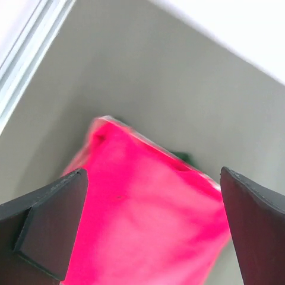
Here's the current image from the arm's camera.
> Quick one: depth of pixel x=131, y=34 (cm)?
Somewhere near 45.4 centimeters.
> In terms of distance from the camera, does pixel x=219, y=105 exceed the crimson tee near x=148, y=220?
Yes
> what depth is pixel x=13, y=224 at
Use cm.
About 7.4 centimeters from the camera.
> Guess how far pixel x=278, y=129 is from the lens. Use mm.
521 millimeters, roughly.
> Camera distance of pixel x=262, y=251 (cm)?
Around 8.8 centimeters.
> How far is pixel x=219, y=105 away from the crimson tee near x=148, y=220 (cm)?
Straight line: 29.4 centimeters.
